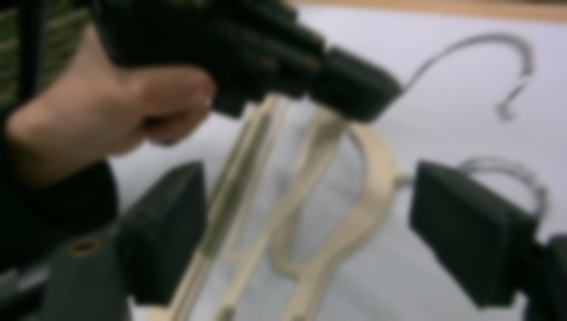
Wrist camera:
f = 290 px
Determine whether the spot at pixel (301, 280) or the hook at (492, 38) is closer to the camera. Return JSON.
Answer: {"answer": "spot at pixel (301, 280)"}
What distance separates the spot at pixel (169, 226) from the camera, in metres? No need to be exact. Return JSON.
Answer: {"answer_m": 0.07}
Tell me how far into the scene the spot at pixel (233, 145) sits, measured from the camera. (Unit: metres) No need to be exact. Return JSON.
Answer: {"answer_m": 0.27}
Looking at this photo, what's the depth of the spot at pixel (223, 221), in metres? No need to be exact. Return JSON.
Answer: {"answer_m": 0.21}
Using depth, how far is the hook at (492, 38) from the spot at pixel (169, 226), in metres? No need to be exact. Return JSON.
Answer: {"answer_m": 0.36}
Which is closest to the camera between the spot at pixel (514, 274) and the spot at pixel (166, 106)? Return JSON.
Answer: {"answer": "spot at pixel (514, 274)"}
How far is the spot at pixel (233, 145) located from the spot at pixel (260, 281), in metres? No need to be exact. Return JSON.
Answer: {"answer_m": 0.14}
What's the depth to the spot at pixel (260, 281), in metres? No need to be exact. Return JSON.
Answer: {"answer_m": 0.18}
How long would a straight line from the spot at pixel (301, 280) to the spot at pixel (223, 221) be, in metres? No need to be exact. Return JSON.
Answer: {"answer_m": 0.07}
